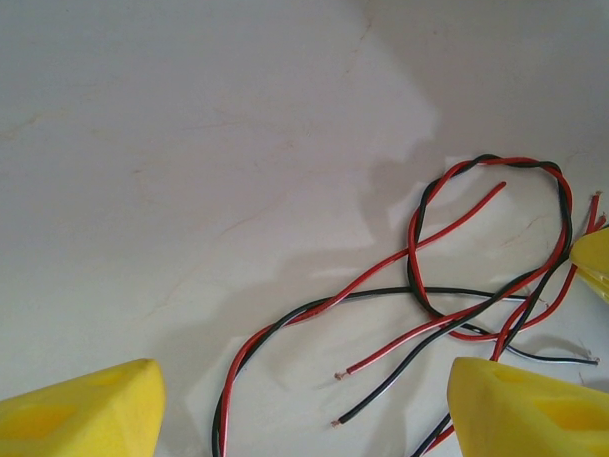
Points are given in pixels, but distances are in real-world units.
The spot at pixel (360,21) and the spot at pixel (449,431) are 23 centimetres apart.
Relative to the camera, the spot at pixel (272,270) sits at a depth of 18 centimetres.
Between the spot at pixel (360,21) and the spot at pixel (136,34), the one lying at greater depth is the spot at pixel (360,21).
